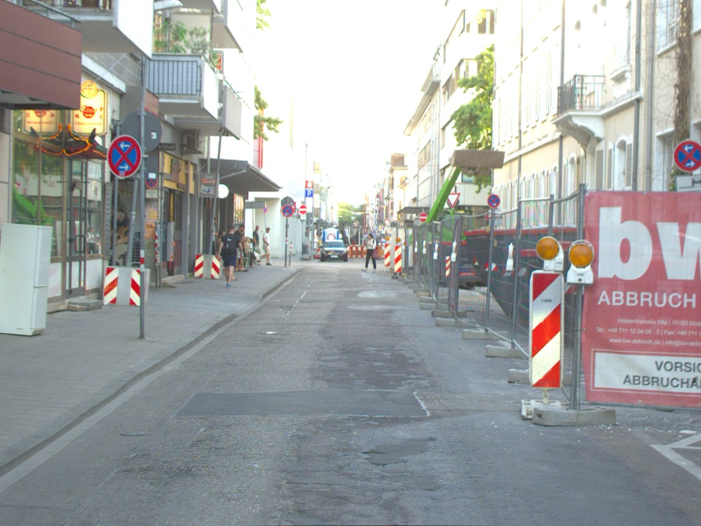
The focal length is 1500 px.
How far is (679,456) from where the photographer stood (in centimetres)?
1127

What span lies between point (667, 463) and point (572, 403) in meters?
4.12

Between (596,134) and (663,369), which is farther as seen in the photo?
(596,134)

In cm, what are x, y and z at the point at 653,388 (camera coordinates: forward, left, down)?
(1240, -250, 103)

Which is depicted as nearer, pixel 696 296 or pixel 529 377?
pixel 696 296

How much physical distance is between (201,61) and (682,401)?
24426mm

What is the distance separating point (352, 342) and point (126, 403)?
26.3 feet

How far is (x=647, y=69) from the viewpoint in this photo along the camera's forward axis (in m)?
36.0

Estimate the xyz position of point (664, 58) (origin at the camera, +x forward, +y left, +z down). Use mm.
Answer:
(34319, -7206, -4638)

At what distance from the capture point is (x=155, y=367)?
17.6 meters

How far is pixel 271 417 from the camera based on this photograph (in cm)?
1329

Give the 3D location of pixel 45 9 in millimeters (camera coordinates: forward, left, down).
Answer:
(21950, 4460, -3680)

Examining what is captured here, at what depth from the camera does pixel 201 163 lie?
45742mm

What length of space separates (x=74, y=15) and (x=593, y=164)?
26.5m

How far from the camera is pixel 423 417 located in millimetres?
13548

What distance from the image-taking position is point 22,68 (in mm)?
17986

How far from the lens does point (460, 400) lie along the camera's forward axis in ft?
48.6

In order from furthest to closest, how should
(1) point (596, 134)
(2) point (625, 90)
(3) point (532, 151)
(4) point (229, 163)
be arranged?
(3) point (532, 151) → (4) point (229, 163) → (1) point (596, 134) → (2) point (625, 90)

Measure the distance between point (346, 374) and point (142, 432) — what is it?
17.7ft

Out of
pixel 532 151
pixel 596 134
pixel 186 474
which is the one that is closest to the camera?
pixel 186 474

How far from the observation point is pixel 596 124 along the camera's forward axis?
39.6m

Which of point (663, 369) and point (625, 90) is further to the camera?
point (625, 90)

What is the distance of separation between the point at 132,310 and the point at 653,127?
13706 millimetres
